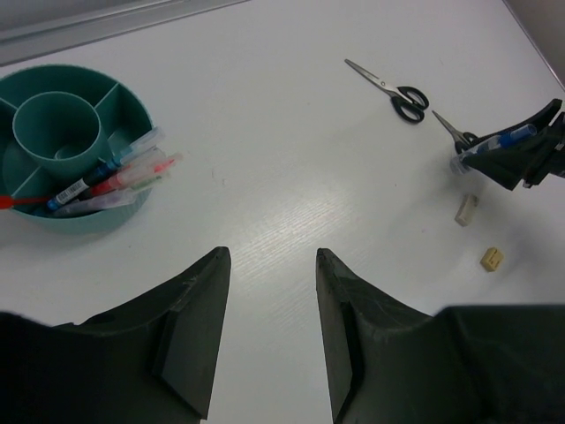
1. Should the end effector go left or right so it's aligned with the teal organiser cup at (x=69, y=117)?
Left.
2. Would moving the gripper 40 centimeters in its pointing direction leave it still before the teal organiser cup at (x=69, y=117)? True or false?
False.
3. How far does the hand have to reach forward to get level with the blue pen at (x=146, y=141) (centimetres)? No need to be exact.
Roughly 15 centimeters.
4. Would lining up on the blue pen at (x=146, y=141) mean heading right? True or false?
False.
